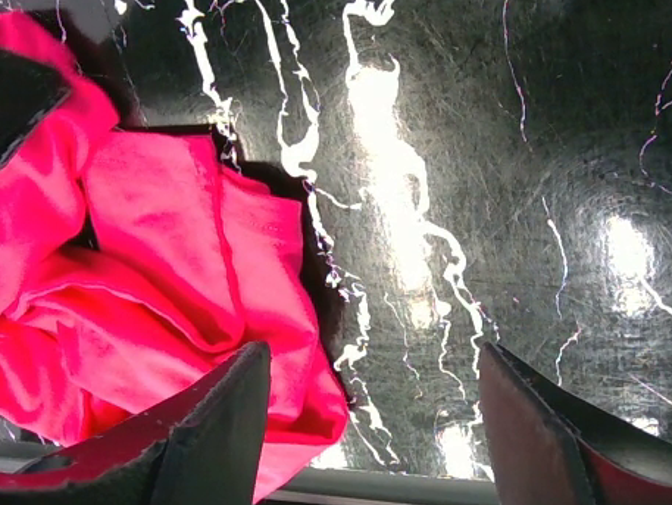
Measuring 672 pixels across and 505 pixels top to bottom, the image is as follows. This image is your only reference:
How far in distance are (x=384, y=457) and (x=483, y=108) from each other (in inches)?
7.56

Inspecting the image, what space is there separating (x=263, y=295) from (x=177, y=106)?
0.309ft

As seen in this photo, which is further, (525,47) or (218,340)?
(218,340)

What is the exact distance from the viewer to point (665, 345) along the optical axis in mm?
220

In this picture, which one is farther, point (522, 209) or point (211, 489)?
point (522, 209)

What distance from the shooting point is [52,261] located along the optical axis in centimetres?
31.2

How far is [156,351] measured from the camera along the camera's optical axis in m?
0.285

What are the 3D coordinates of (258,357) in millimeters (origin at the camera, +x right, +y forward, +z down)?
(-18, 135, 24)

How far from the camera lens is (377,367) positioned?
0.284 m

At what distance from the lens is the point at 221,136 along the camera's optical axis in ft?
0.877

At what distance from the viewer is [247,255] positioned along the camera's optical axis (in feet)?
0.868

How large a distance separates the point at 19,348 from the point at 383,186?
0.229 metres

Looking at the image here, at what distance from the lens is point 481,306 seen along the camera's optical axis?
0.247 m

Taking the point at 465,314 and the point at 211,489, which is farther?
the point at 465,314

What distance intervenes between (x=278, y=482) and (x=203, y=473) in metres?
0.251

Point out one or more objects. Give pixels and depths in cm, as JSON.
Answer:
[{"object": "red t-shirt", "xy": [153, 289], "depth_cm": 29.9}]

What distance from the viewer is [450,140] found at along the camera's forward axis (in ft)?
0.735

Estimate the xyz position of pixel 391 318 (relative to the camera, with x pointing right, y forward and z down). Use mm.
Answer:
(27, 269, 31)
